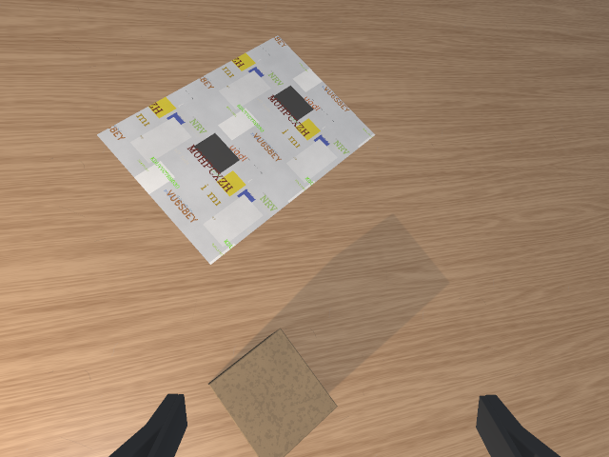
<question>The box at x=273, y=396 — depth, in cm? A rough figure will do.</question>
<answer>36 centimetres.</answer>
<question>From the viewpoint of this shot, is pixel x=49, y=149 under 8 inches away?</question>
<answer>No.</answer>
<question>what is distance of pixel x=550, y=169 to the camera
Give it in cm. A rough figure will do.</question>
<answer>The camera is 63 centimetres from pixel x=550, y=169.</answer>
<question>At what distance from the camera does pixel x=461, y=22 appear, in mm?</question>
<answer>Maybe 706 millimetres.</answer>
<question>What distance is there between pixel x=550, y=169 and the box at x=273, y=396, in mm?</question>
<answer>Around 553 millimetres.</answer>
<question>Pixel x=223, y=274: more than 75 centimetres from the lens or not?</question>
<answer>No.</answer>
